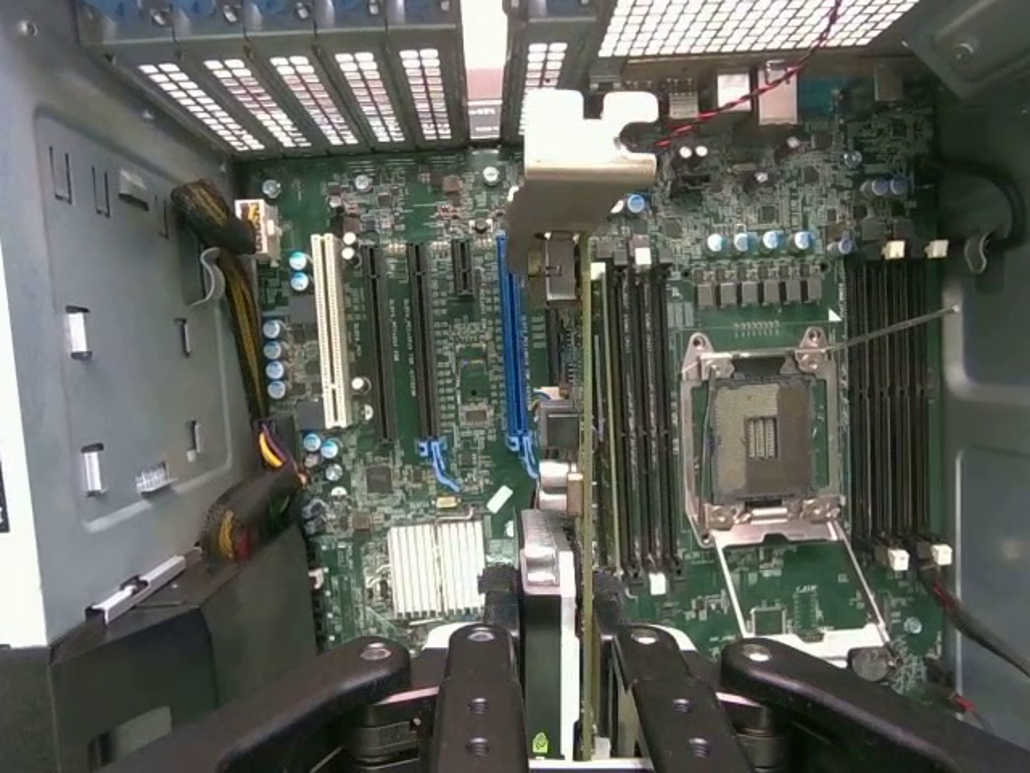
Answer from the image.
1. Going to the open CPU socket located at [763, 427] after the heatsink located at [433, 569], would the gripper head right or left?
right
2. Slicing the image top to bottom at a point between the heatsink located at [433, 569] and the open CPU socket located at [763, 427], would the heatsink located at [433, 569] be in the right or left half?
left
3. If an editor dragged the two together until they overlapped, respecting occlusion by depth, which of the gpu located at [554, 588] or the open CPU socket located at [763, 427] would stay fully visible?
the gpu
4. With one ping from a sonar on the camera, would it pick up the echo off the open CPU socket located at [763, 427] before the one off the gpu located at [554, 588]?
no
